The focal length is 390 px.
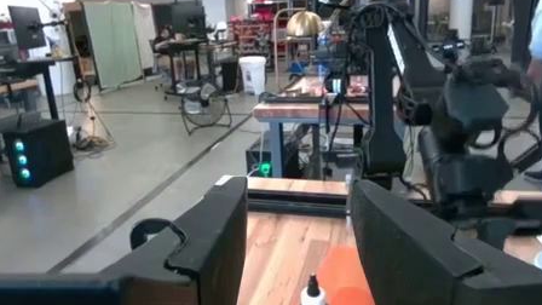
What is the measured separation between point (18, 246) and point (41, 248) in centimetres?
16.3

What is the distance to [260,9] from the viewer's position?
5283mm

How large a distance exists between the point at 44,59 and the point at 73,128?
3.012 feet

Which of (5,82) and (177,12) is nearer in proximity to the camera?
(5,82)

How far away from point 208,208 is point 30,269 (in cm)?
253.7

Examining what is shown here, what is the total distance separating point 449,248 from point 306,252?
0.661 m

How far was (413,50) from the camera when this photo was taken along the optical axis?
56.5cm

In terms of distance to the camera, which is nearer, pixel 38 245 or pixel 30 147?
pixel 38 245

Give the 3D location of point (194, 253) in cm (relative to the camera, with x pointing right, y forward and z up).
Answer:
(-1.3, 6.5, -1.6)

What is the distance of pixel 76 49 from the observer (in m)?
4.810

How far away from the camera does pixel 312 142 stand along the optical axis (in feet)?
7.785

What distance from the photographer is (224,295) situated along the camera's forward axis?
76mm

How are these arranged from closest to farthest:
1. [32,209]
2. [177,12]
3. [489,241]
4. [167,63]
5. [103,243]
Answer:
[489,241], [103,243], [32,209], [177,12], [167,63]

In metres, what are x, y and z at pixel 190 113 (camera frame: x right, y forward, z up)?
(-1.034, 5.031, 0.510)

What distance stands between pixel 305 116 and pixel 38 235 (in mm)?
1904

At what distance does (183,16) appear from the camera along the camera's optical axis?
502.6 centimetres

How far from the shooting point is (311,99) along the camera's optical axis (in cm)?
197.2

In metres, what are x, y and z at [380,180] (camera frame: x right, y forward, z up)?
(0.213, 0.765, -0.054)

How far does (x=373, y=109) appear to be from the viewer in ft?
2.364

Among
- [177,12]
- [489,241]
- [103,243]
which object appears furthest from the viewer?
[177,12]

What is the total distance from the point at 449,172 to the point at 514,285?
408mm

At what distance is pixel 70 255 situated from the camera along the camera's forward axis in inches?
89.43

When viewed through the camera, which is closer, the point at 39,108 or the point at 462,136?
the point at 462,136
